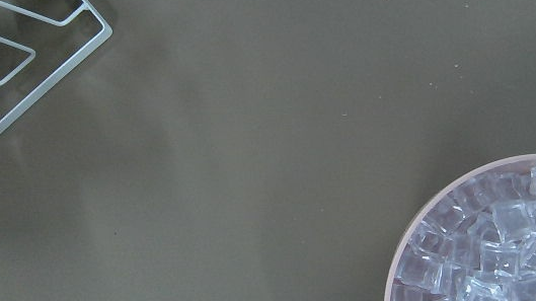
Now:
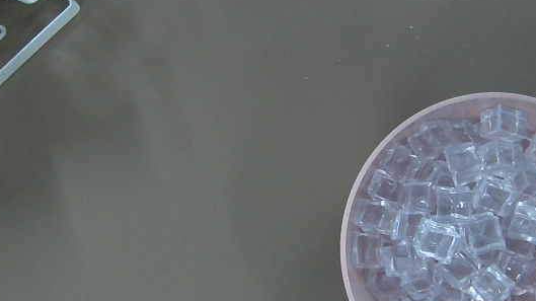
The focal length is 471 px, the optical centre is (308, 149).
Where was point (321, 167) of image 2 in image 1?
[356, 207]
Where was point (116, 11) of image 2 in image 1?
[149, 37]
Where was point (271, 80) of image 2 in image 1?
[307, 115]
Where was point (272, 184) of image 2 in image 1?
[304, 223]
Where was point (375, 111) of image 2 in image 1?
[414, 152]
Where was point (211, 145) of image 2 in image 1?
[243, 180]
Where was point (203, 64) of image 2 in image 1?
[238, 95]
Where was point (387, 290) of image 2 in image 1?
out of view
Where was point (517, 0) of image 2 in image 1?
out of view
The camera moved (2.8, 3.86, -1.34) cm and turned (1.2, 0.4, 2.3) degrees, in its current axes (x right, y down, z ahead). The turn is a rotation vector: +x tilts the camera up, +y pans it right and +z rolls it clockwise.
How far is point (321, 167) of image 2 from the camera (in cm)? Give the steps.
In image 1: (356, 207)
Lens distortion: small
Corrected for the turn = (356, 207) rotated by (-1.2, -0.4, -2.3) degrees = (355, 215)
Parallax in y = 215 - 167 = 48 px
Pixels from centre = 215 - 149 = 66 px
Depth = (focal length * move down - pixels from centre * move ahead) / parallax = (471 * 3.86 - 66 * (-1.34)) / 48 = (1818.06 - (-88.44)) / 48 = 1906.5 / 48 = 39.7 cm
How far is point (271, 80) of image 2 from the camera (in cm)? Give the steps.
In image 1: (307, 115)
Lens distortion: small
Corrected for the turn = (307, 115) rotated by (-1.2, -0.4, -2.3) degrees = (303, 125)
Parallax in y = 125 - 80 = 45 px
Pixels from centre = 125 - 149 = -24 px
Depth = (focal length * move down - pixels from centre * move ahead) / parallax = (471 * 3.86 - (-24) * (-1.34)) / 45 = (1818.06 - 32.16) / 45 = 1785.9 / 45 = 39.7 cm
